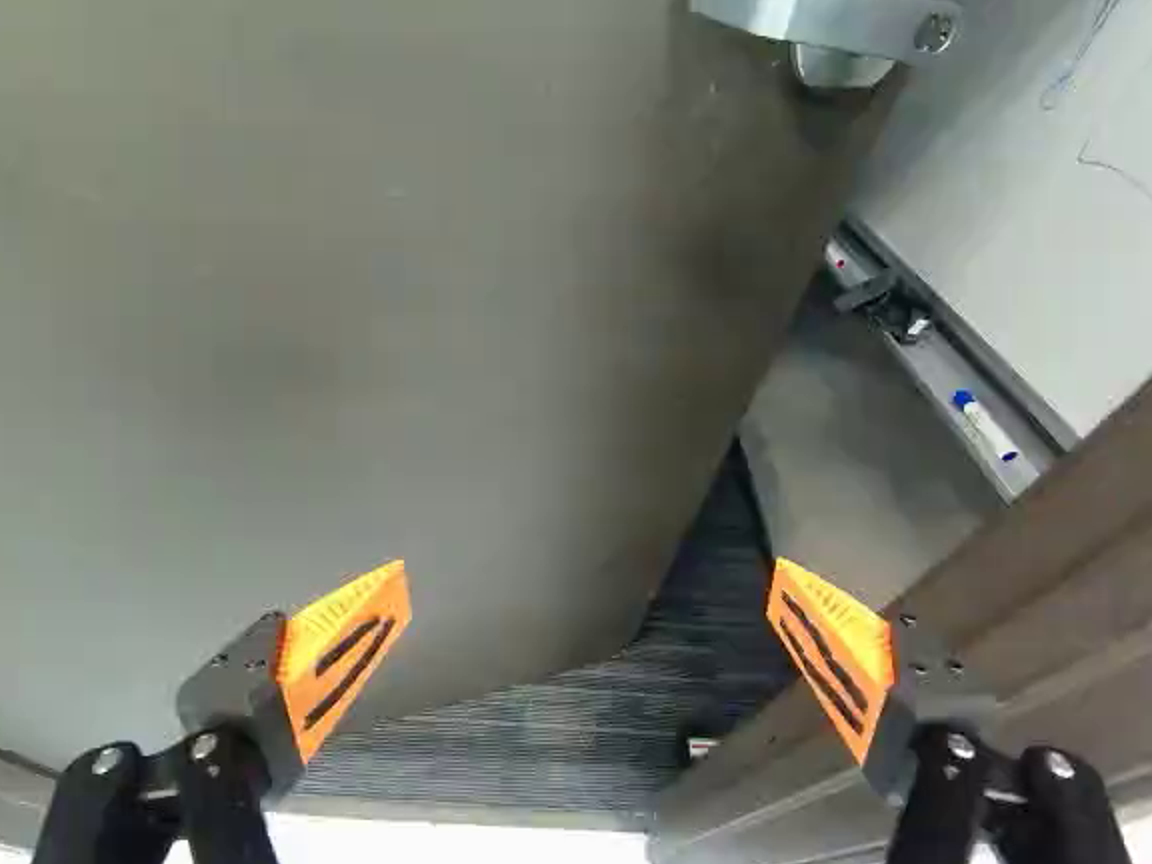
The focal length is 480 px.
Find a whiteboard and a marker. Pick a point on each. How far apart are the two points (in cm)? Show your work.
Whiteboard: at (1033, 179), depth ≈ 59.7 cm
Marker: at (961, 399), depth ≈ 63.5 cm
Offset in the image plane ≈ 29.0 cm
Depth offset = 63.5 - 59.7 = 3.8 cm
Straight-line distance = sqrt(offset in the image plane^2 + depth offset^2) = sqrt(29.0^2 + 3.8^2) = 29.2 cm
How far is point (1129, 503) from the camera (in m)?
0.20
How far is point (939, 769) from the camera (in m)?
0.10
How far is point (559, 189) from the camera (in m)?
0.32
